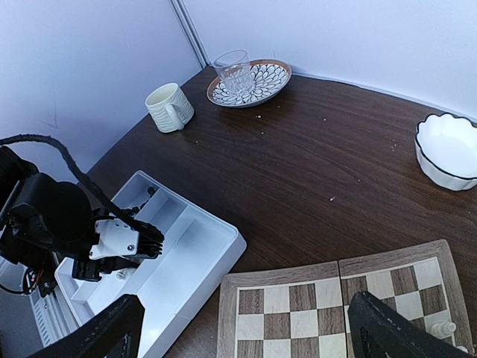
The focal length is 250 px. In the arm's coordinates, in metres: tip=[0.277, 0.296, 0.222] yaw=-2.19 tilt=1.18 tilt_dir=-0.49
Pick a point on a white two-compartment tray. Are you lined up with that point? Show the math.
White two-compartment tray: at (173, 285)
Spot straight below the gripper: (300, 342)
Error right in the image ≈ -0.173 m
Error up in the image ≈ 0.089 m
Image right, in the arm's axes = (cos(yaw), sin(yaw)) = (cos(-2.19), sin(-2.19)) = (-0.580, -0.814)
Image up, in the arm's axes = (-sin(yaw), cos(yaw)) = (0.814, -0.580)
Move = error right · image right + error up · image up = -0.173 · (-0.580, -0.814) + 0.089 · (0.814, -0.580) = (0.173, 0.089) m
Target = tip + move = (0.277, 0.296) + (0.173, 0.089) = (0.450, 0.385) m
Length of the move = √(0.173² + 0.089²) = 0.195 m
Lined up (within 0.02 m)? 0.195 ≥ 0.02, so no
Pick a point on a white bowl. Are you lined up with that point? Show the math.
White bowl: at (446, 138)
Spot straight below the gripper: (300, 342)
Error right in the image ≈ 0.296 m
Error up in the image ≈ 0.246 m
Image right, in the arm's axes = (cos(yaw), sin(yaw)) = (cos(-2.19), sin(-2.19)) = (-0.580, -0.814)
Image up, in the arm's axes = (-sin(yaw), cos(yaw)) = (0.814, -0.580)
Move = error right · image right + error up · image up = 0.296 · (-0.580, -0.814) + 0.246 · (0.814, -0.580) = (0.029, -0.384) m
Target = tip + move = (0.277, 0.296) + (0.029, -0.384) = (0.306, -0.088) m
Length of the move = √(0.029² + (-0.384)²) = 0.385 m
Lined up (within 0.02 m)? 0.385 ≥ 0.02, so no
